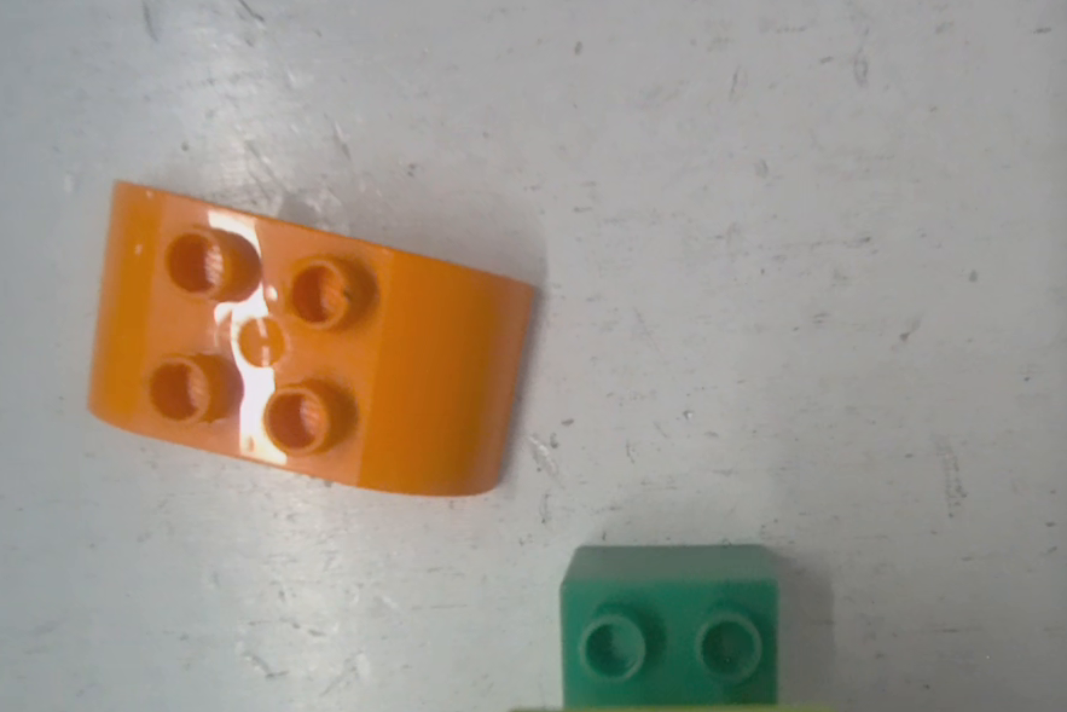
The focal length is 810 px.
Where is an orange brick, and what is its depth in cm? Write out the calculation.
Location: (307, 339)
Edges: (101, 300), (514, 401)
Apparent span = sqrt((514 - 101)^2 + (401 - 300)^2) = 425 px
Actual span ≈ 6.1 cm
Depth = focal length * actual span / apparent span = 810 * 6.1 / 425 = 11.6 cm
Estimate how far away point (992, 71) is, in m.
0.124
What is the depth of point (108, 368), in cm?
11.7
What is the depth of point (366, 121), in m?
0.126
